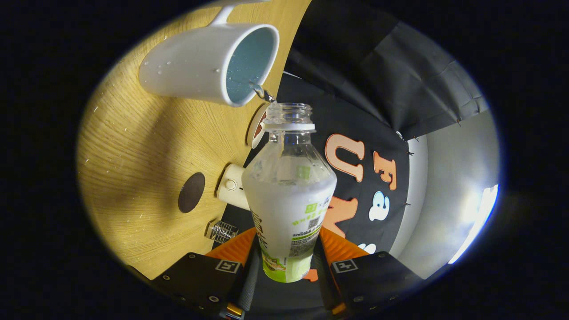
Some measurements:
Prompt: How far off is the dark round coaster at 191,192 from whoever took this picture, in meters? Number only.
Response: 0.228

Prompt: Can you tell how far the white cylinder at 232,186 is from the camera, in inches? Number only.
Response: 14.1

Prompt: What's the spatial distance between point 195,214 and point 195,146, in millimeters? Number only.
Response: 191

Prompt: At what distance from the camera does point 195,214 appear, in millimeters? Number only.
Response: 270

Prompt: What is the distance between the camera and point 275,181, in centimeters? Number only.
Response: 7.2

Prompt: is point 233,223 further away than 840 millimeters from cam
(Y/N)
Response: N

